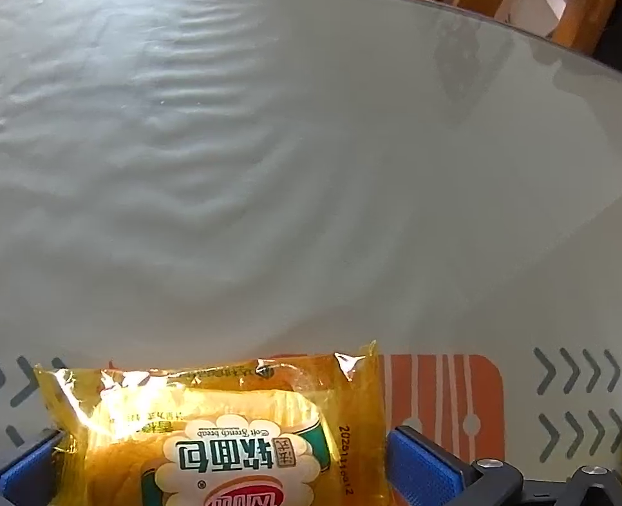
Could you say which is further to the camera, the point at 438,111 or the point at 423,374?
the point at 438,111

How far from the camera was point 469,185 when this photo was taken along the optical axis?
216mm

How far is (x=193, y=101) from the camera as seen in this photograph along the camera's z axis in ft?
0.678

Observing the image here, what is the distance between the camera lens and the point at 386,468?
4.71 inches

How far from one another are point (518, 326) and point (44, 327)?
0.185 metres

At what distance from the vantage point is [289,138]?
20.6 centimetres

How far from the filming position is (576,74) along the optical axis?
0.967 ft

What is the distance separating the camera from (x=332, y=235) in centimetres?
18.8

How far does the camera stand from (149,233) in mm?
173

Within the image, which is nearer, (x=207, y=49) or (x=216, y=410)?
(x=216, y=410)

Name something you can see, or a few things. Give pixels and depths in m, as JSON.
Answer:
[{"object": "yellow soft-bread packet", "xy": [229, 463], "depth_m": 0.101}]

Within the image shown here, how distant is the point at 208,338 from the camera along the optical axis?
0.525 feet

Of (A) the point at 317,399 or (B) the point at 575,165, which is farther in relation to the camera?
(B) the point at 575,165

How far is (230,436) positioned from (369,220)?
0.114m

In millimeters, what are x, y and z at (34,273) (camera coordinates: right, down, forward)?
(-101, 5, 157)

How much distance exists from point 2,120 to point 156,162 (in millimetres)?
82

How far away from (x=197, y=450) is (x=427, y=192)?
150 millimetres

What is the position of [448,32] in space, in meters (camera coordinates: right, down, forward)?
(0.090, -0.139, 0.274)
